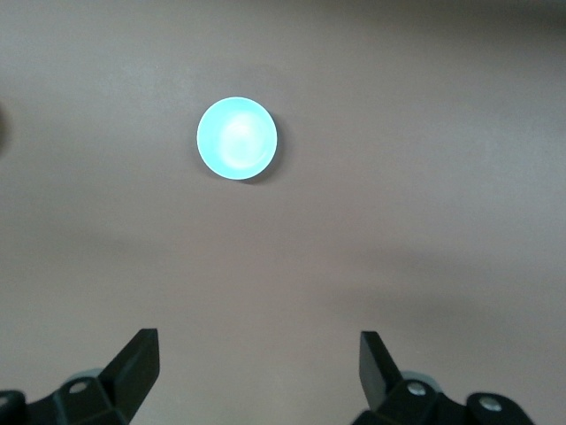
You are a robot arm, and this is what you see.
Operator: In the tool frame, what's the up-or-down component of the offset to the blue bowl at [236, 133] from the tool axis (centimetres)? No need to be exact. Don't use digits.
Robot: up by fourteen centimetres
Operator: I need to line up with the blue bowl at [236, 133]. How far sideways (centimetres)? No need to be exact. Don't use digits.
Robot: left by six centimetres
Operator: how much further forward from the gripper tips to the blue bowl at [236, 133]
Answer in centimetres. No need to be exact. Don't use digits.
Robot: forty centimetres
